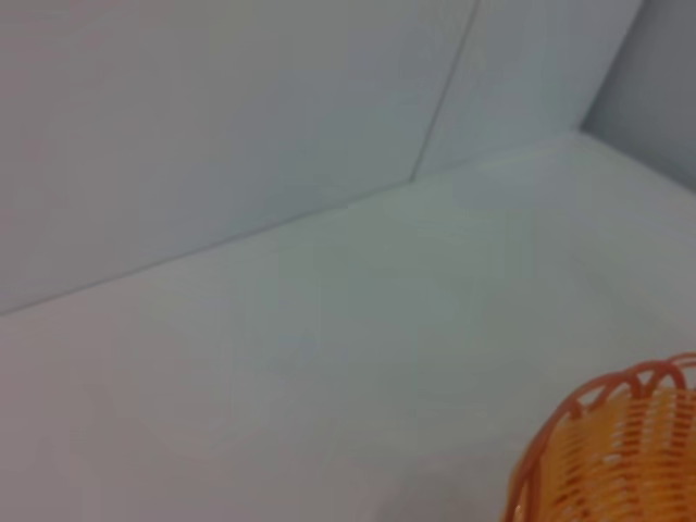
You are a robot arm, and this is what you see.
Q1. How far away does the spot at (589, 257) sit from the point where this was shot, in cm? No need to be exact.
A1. 57cm

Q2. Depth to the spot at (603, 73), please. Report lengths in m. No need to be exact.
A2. 0.77m

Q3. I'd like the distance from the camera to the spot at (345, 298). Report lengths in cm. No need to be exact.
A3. 44cm

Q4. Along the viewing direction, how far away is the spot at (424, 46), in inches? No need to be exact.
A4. 19in

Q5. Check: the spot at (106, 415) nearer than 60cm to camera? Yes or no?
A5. Yes

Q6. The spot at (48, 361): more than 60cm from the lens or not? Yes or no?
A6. No

